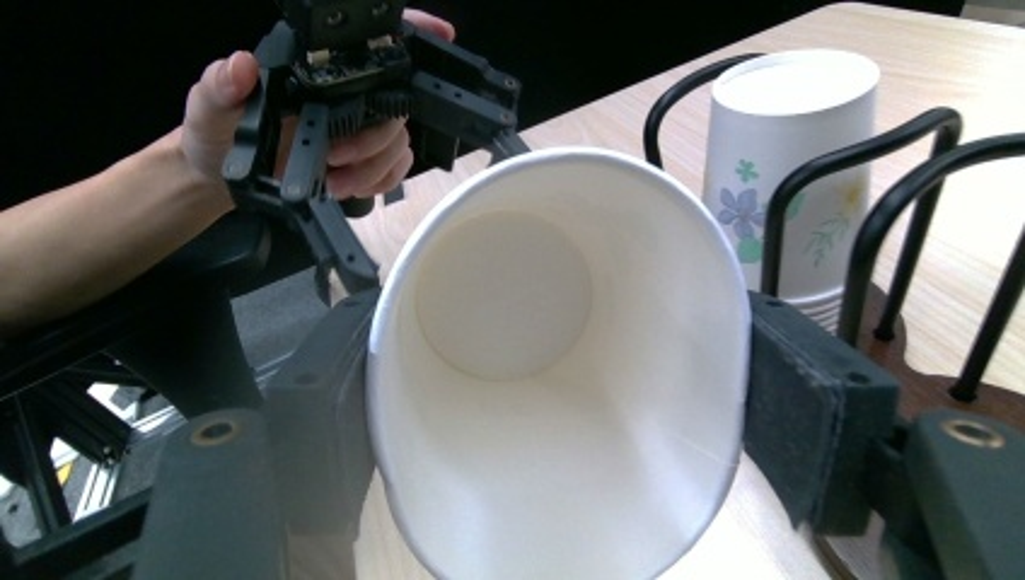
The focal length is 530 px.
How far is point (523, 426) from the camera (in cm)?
12.2
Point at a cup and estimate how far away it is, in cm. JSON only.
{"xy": [557, 363], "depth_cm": 14.7}
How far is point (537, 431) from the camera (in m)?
0.12
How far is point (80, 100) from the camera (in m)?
0.72
